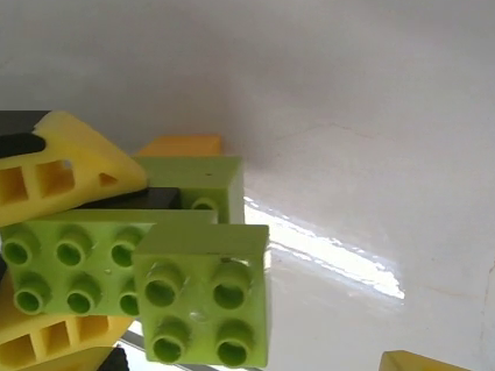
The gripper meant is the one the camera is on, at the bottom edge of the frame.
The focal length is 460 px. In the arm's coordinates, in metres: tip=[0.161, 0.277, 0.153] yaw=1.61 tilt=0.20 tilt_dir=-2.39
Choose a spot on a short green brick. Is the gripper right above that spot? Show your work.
Short green brick: pixel (202, 278)
Going straight down, the gripper lands at: (260, 322)
Offset right in the picture ≈ -0.015 m
Offset up in the picture ≈ 0.012 m
Picture right, in the arm's axes = (cos(yaw), sin(yaw)) = (cos(1.61), sin(1.61)) = (-0.039, 0.999)
Picture up, in the arm's axes = (-sin(yaw), cos(yaw)) = (-0.999, -0.039)
Move = offset right × picture right + offset up × picture up = -0.015 × (-0.039, 0.999) + 0.012 × (-0.999, -0.039) = (-0.011, -0.015) m
New position = tip + move = (0.161, 0.277) + (-0.011, -0.015) = (0.150, 0.262) m
Length of the move = √((-0.011)² + (-0.015)²) = 0.019 m
Lined up (within 0.02 m)? 0.019 < 0.02, so yes
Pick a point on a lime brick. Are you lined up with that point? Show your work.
Lime brick: pixel (209, 183)
Going straight down, the gripper lands at: (260, 322)
Offset right in the picture ≈ -0.023 m
Offset up in the picture ≈ 0.021 m
Picture right, in the arm's axes = (cos(yaw), sin(yaw)) = (cos(1.61), sin(1.61)) = (-0.039, 0.999)
Picture up, in the arm's axes = (-sin(yaw), cos(yaw)) = (-0.999, -0.039)
Move = offset right × picture right + offset up × picture up = -0.023 × (-0.039, 0.999) + 0.021 × (-0.999, -0.039) = (-0.020, -0.024) m
New position = tip + move = (0.161, 0.277) + (-0.020, -0.024) = (0.141, 0.253) m
Length of the move = √((-0.020)² + (-0.024)²) = 0.031 m
Lined up (within 0.02 m)? 0.031 ≥ 0.02, so no
